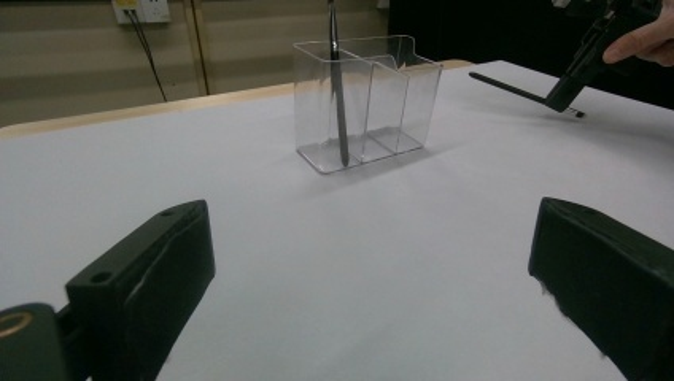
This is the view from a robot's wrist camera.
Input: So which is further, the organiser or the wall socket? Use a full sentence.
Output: Measured from the camera, the farther of the organiser and the wall socket is the wall socket.
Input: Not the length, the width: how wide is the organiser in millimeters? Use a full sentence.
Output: To fit around the organiser, the fingers should spread 132 millimeters.
